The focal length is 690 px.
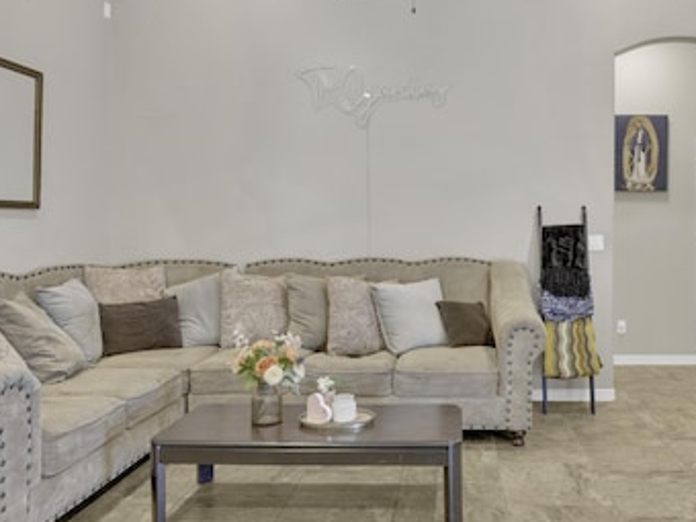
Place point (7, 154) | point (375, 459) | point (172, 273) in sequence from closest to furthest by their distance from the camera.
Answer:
1. point (375, 459)
2. point (7, 154)
3. point (172, 273)

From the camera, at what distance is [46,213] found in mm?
4502

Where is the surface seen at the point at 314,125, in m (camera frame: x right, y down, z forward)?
(-0.22, -0.95, 4.92)

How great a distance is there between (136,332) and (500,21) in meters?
3.13

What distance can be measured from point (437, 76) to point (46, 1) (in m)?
2.45

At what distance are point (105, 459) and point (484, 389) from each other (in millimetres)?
1893

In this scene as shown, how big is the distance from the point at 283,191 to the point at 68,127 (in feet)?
4.57

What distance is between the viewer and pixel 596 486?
3.19 metres

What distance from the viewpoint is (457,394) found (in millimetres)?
3837

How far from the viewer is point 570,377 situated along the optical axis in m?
4.40

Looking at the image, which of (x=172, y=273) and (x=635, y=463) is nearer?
(x=635, y=463)

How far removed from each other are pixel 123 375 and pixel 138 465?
0.50 meters

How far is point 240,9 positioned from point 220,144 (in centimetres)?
95

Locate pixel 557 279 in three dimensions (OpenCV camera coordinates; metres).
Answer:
(1.40, 0.12, 4.45)

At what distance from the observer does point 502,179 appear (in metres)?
4.75

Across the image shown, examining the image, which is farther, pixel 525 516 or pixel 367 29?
pixel 367 29

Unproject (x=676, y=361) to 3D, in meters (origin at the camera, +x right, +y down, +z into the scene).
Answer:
(2.87, 0.88, 5.73)

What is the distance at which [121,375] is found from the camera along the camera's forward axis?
371cm

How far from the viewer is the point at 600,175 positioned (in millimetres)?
4647

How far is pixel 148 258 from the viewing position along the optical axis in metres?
5.14

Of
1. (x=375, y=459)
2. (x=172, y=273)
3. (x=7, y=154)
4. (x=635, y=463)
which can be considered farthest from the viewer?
(x=172, y=273)

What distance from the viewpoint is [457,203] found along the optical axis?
15.8 ft

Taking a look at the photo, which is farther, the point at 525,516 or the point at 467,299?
the point at 467,299
